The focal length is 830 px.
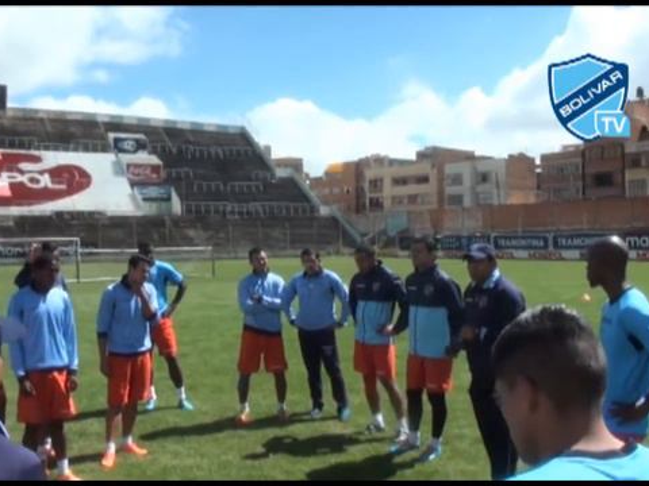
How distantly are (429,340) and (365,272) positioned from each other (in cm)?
158

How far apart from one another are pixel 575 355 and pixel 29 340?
616 cm

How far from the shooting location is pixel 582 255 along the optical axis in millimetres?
52703

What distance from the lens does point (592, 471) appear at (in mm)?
1900

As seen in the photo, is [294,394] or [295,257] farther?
[295,257]

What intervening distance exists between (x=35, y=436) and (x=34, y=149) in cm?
7037

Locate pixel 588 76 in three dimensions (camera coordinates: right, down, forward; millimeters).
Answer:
(1103, -698, 3513)

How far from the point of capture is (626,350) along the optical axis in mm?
4876

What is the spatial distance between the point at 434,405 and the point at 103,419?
4.37 metres

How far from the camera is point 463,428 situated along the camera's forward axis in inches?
382

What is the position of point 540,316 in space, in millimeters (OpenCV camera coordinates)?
(584, 200, 2273)

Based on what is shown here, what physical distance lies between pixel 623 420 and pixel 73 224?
210 feet

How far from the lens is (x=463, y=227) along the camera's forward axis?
71443mm

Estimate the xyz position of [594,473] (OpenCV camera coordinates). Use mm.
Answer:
(608, 520, 1897)

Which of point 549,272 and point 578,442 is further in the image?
point 549,272

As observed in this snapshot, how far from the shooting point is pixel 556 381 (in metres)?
2.10

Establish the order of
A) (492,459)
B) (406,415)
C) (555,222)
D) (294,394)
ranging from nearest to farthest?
(492,459) → (406,415) → (294,394) → (555,222)

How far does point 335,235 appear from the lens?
2957 inches

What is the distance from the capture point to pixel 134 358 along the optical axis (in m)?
8.66

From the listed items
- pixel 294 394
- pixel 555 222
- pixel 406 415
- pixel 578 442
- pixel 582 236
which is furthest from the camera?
pixel 555 222

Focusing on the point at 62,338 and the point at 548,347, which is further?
the point at 62,338

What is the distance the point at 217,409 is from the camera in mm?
10801

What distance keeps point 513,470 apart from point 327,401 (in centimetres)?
472
